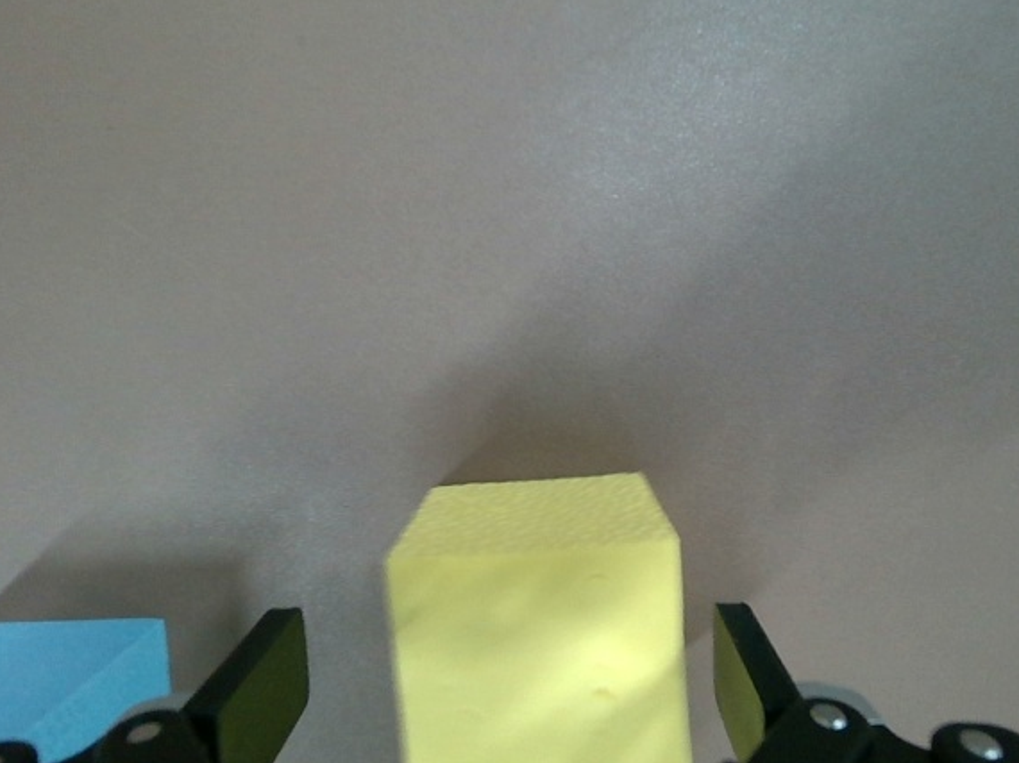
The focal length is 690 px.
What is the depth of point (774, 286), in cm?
19.8
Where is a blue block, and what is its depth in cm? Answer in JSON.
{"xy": [61, 681], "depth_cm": 17.2}
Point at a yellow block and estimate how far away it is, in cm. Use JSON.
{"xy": [538, 601], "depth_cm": 14.2}
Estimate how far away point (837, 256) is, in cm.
19.7
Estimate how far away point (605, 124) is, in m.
0.194
